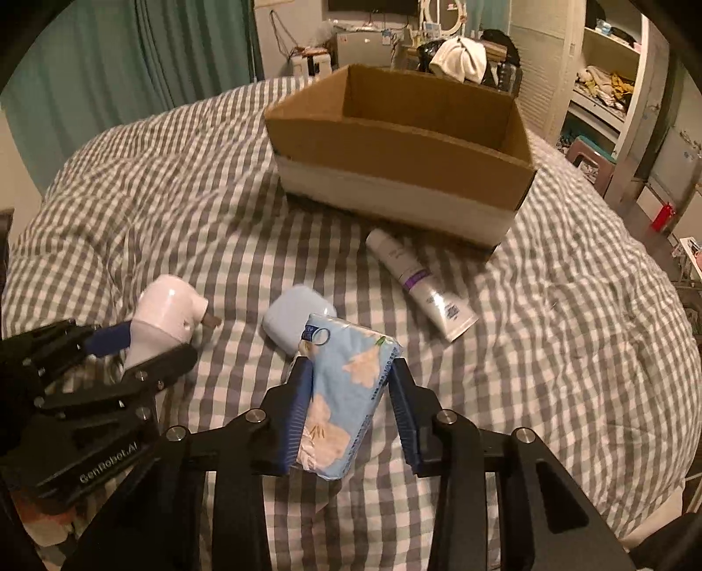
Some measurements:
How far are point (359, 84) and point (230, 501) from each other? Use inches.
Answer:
15.8 in.
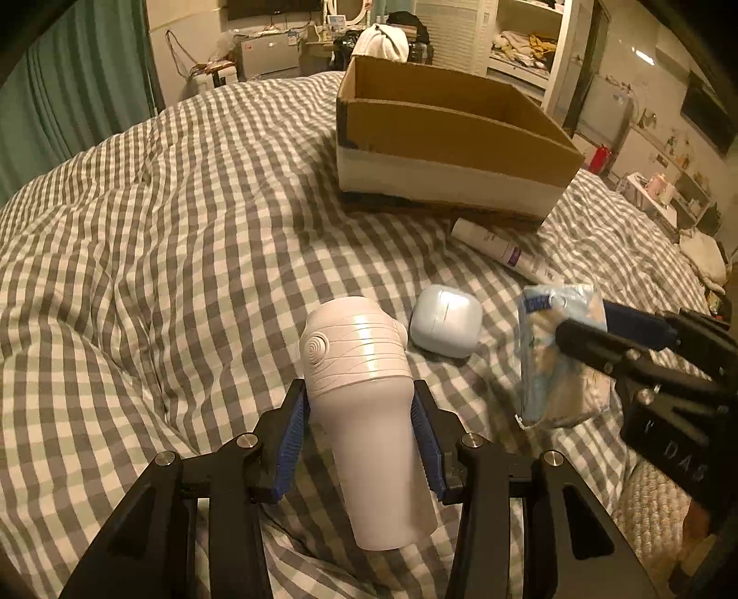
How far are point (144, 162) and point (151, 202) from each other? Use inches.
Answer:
5.9 in.
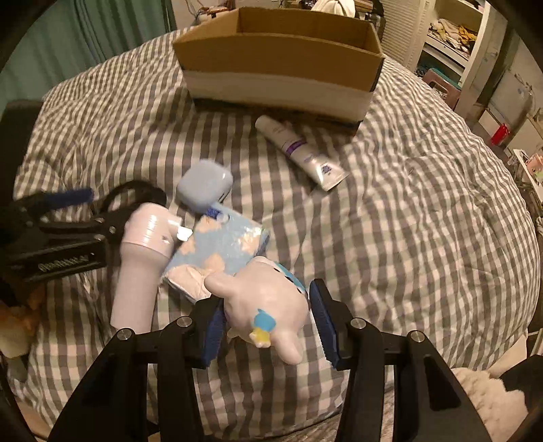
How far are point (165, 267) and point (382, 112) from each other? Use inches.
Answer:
12.3 in.
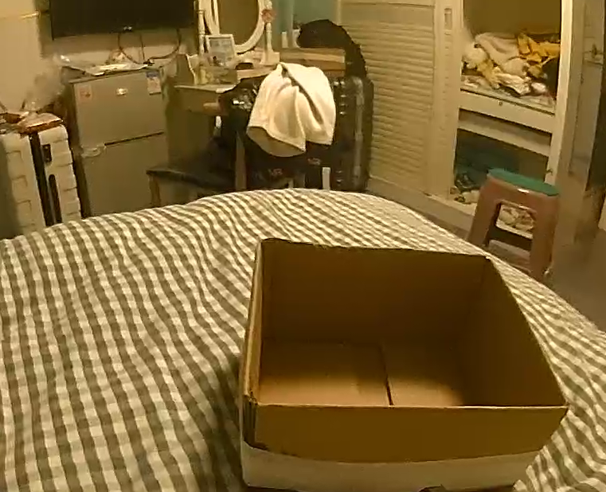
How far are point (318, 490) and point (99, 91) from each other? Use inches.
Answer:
76.9 in.
